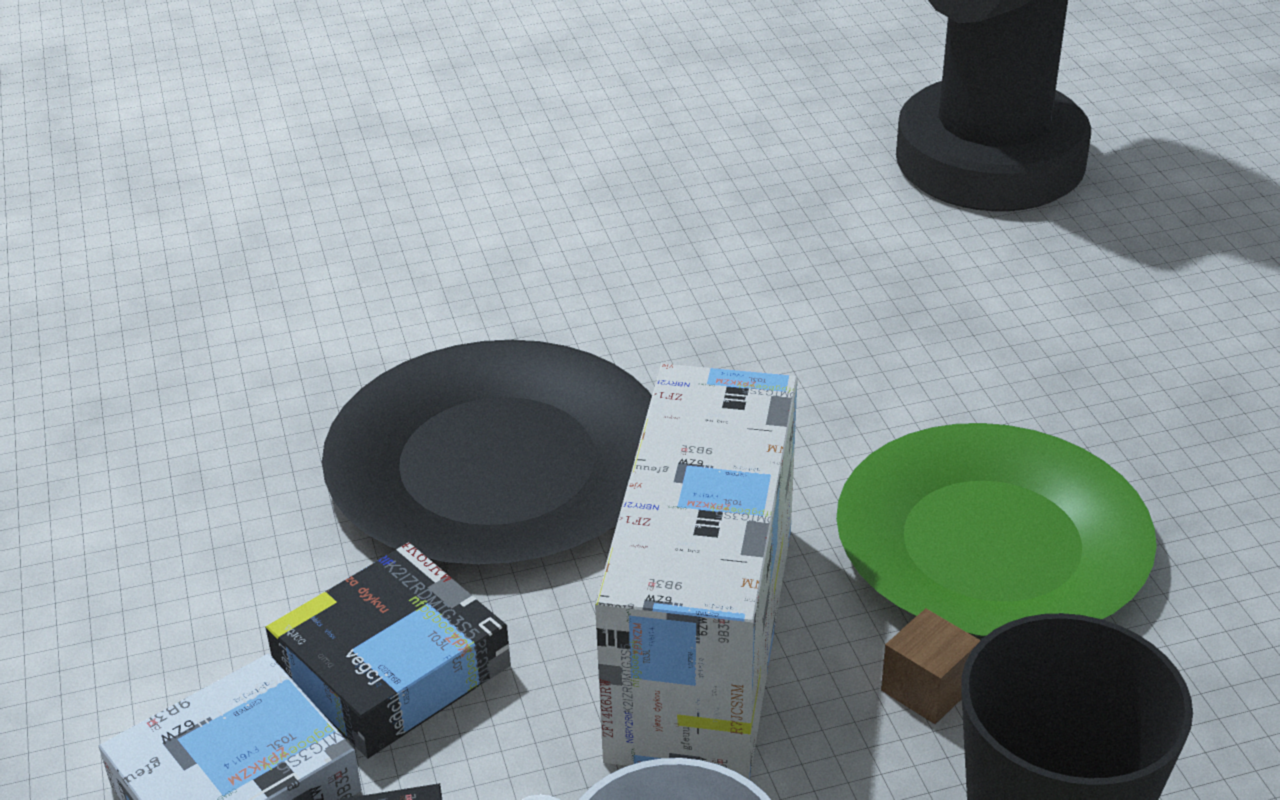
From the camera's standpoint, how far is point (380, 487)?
0.97m

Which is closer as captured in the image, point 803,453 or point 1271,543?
point 1271,543

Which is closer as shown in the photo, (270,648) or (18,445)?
(270,648)

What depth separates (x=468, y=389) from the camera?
3.400 ft

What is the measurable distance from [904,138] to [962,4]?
0.11 metres

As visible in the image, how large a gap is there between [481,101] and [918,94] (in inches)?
12.22

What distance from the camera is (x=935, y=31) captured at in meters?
1.38

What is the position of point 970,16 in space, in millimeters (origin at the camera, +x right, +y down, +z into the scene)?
(201, -233, 1108)

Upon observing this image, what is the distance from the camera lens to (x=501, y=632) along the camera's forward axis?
2.825ft

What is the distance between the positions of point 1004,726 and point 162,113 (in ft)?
2.63

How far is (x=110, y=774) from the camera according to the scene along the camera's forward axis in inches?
32.07

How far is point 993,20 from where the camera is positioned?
112.4 centimetres

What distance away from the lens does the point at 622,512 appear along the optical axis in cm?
81.1

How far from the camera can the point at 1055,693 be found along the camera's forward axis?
30.29 inches

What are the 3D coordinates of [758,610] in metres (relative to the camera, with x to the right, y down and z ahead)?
(0.050, 0.090, 0.777)

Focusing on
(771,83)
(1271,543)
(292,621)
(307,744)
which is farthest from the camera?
(771,83)

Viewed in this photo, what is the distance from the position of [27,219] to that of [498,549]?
0.47m
